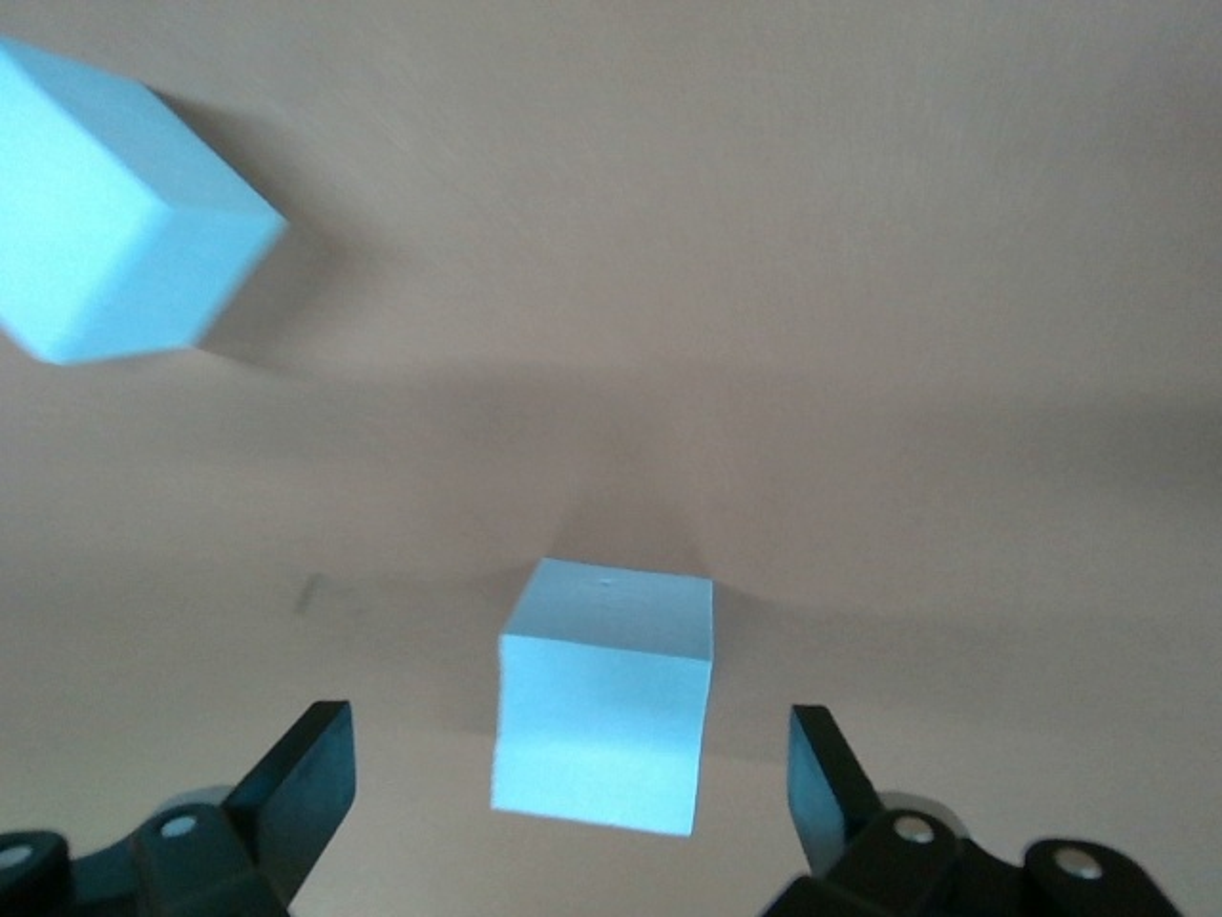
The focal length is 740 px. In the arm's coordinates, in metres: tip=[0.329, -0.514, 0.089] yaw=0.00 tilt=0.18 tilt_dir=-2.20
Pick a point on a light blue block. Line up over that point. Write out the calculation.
Light blue block: at (604, 690)
Spot straight below the gripper: (592, 666)
Gap right in the image ~ 0.003 m
Gap up in the image ~ -0.007 m
Image right, in the arm's axes = (cos(yaw), sin(yaw)) = (cos(0.00), sin(0.00)) = (1.000, 0.000)
Image up, in the arm's axes = (-sin(yaw), cos(yaw)) = (0.000, 1.000)
Move = gap right * image right + gap up * image up = 0.003 * (1.000, 0.000) + (-0.007) * (0.000, 1.000) = (0.003, -0.007) m
Goal = tip + move = (0.329, -0.514) + (0.003, -0.007) = (0.332, -0.521) m
Length of the move = sqrt(0.003**2 + (-0.007)**2) = 0.008 m
Lined up before moving (within 0.02 m)? 0.008 < 0.02, so yes
